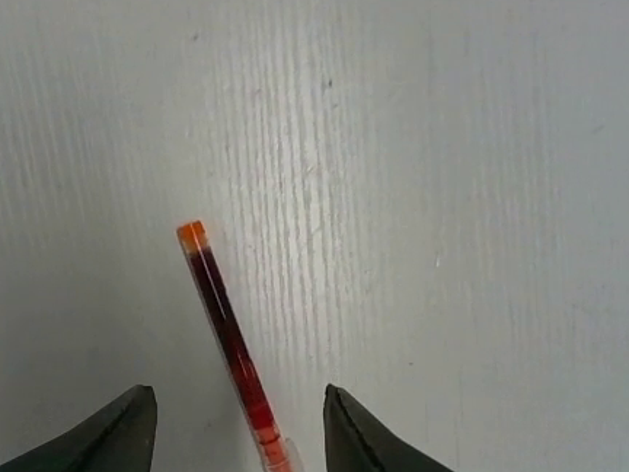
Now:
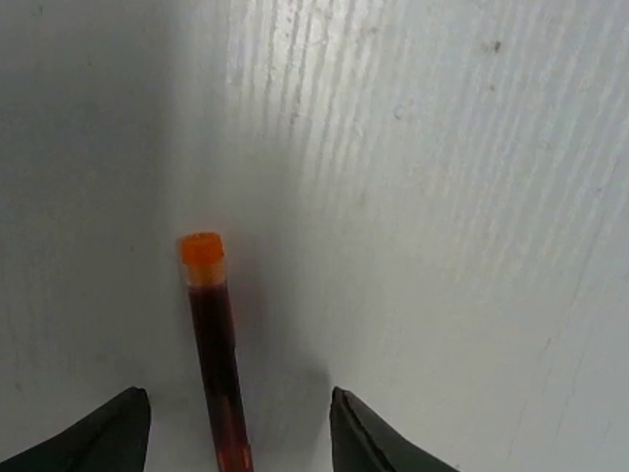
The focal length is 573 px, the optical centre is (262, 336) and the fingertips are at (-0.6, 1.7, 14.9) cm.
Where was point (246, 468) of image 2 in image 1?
[254, 379]
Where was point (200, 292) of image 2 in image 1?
[194, 255]
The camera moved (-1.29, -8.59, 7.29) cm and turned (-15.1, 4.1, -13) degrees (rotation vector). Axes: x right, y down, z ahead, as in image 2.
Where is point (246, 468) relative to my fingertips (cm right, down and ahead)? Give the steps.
Same point in image 1: (254, 379)
Lens distortion: small
With the camera's turn undone = (254, 379) rotated by (15.1, -4.1, 13) degrees = (220, 220)
Shift in y = 220 - 468 = -248 px
Pixels from centre = 220 - 336 = -116 px
Depth = (focal length * move down - pixels from centre * move ahead) / shift = (573 * (-8.59) - (-116) * 7.29) / (-248) = (-4922.07 - (-845.64)) / (-248) = -4076.43 / (-248) = 16.4 cm
Right of the camera = (x - centre x) * depth / focal length = (246 - 262) * 16.4 / 573 = -0.5 cm
Down from the camera = (y - centre y) * depth / focal length = (468 - 336) * 16.4 / 573 = 3.8 cm
From the fingertips = (right, down, depth) - fingertips = (-0.5, 3.8, 16.4) - (-0.6, 1.7, 14.9) = (0.1, 2.1, 1.5) cm
Is that point where the fingertips would close? no
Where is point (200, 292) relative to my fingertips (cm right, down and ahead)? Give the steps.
Same point in image 1: (194, 255)
Lens distortion: small
With the camera's turn undone = (194, 255) rotated by (15.1, -4.1, 13) degrees = (185, 71)
Shift in y = 71 - 292 = -221 px
Pixels from centre = 71 - 336 = -265 px
Depth = (focal length * move down - pixels from centre * move ahead) / shift = (573 * (-8.59) - (-265) * 7.29) / (-221) = (-4922.07 - (-1931.85)) / (-221) = -2990.22 / (-221) = 13.5 cm
Right of the camera = (x - centre x) * depth / focal length = (200 - 262) * 13.5 / 573 = -1.5 cm
Down from the camera = (y - centre y) * depth / focal length = (292 - 336) * 13.5 / 573 = -1.0 cm
From the fingertips = (right, down, depth) - fingertips = (-1.5, -1.0, 13.5) - (-0.6, 1.7, 14.9) = (-0.9, -2.7, -1.4) cm
Is that point where the fingertips would close? no
